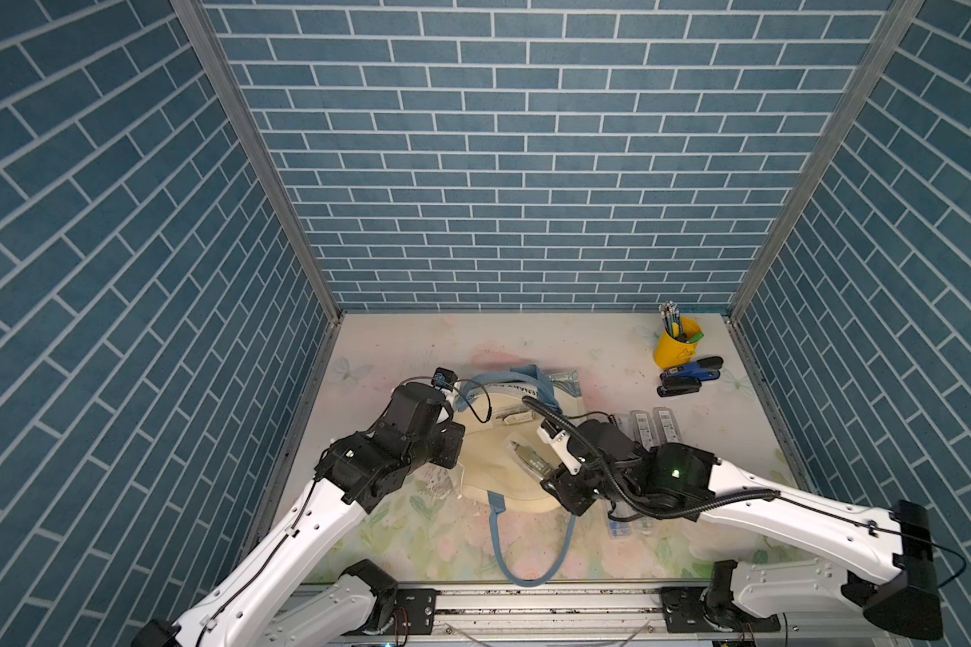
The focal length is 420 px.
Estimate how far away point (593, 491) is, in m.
0.605
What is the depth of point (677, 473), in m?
0.498
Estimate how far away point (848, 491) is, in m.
0.855
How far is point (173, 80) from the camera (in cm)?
69.8
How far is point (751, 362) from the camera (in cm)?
119.4
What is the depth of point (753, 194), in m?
1.004
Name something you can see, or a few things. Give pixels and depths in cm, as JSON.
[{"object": "yellow pen holder cup", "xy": [670, 353], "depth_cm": 104.6}, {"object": "aluminium base rail", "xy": [503, 635], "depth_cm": 73.7}, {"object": "black stapler", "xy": [671, 385], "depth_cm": 104.8}, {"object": "blue stapler", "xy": [708, 368], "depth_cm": 107.2}]
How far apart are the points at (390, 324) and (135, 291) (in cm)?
63.9
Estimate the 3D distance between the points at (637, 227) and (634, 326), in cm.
29.2
